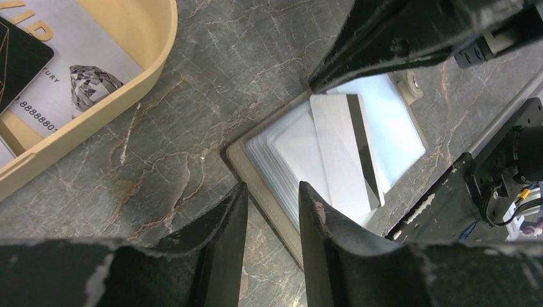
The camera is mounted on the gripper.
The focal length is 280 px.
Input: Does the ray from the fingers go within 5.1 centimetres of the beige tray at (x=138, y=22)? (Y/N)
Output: N
